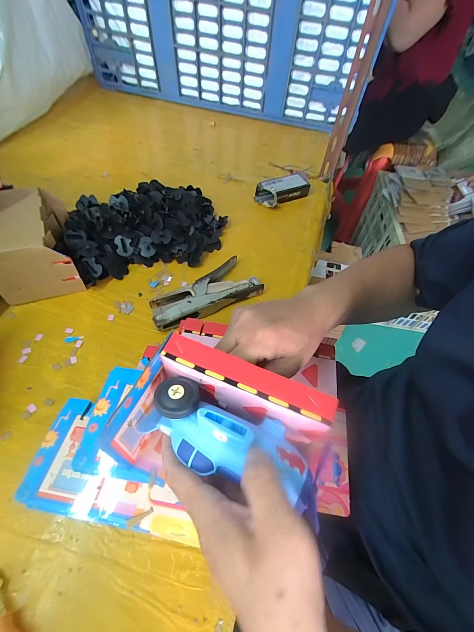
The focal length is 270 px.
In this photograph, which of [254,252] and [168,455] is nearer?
[168,455]

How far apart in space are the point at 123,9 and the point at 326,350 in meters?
1.061

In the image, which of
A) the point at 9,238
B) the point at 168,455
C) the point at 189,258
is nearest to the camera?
the point at 168,455

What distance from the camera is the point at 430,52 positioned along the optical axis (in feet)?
3.659

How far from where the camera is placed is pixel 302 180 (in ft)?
2.204

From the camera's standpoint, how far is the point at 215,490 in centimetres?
18.1

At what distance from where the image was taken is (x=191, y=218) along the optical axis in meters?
0.529

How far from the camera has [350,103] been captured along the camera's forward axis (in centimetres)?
60.5

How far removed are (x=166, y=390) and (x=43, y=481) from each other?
17.3 cm

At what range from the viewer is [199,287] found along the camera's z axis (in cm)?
44.3

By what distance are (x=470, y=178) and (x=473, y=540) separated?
152.3 centimetres

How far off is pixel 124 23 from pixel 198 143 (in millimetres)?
386

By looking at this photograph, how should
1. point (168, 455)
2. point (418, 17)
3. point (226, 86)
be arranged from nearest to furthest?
point (168, 455) < point (226, 86) < point (418, 17)

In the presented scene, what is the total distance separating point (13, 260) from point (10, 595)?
376 millimetres

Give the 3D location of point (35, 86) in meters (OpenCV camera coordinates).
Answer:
(-0.512, -0.567, 0.781)

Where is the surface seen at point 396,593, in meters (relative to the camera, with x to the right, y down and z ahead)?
(0.146, 0.256, 0.217)

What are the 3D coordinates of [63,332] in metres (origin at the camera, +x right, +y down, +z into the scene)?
(-0.256, 0.030, 0.400)

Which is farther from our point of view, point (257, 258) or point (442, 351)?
point (257, 258)

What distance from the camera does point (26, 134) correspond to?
29.86 inches

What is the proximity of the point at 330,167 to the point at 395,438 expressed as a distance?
2.105 feet

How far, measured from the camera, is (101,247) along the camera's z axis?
0.477m

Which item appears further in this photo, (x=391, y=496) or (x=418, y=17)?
(x=418, y=17)

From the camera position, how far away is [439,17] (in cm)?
105.9
